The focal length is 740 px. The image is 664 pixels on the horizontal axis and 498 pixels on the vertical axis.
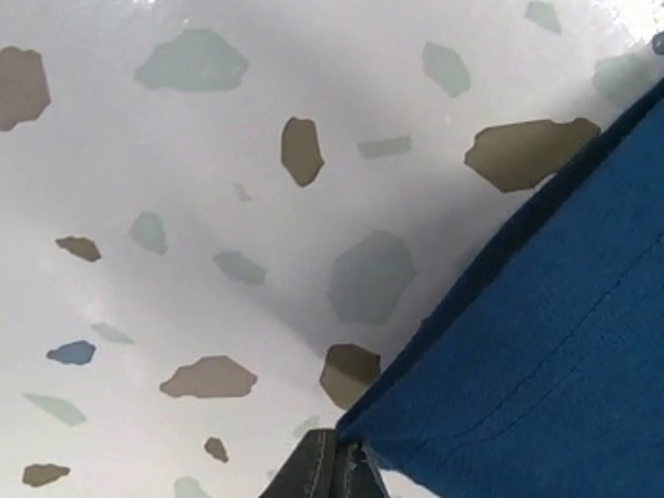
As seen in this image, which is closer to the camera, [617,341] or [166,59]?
[166,59]

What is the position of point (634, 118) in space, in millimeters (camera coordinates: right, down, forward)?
(60, -26, 146)

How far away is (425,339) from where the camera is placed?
0.547ft

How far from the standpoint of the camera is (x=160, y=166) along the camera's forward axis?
15.1 centimetres

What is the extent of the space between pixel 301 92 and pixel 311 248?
0.033 metres

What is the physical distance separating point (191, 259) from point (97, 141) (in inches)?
1.18

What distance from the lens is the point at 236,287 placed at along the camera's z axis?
0.539 feet

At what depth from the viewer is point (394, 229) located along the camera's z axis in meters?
0.158

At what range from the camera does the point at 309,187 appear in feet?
0.503

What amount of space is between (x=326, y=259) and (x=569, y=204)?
0.052m

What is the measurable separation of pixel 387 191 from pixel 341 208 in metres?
0.010

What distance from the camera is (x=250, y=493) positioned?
193 millimetres

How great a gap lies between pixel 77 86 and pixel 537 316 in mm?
104

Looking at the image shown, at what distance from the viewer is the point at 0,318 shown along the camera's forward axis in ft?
0.549

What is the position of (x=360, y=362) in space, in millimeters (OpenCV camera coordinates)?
(7, 27, 173)

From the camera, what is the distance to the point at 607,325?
0.529ft

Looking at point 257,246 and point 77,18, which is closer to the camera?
point 77,18

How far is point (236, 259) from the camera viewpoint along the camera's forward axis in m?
0.161

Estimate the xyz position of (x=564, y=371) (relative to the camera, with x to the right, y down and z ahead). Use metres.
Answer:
(0.053, 0.028, 0.166)

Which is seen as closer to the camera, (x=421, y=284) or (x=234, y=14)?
(x=234, y=14)
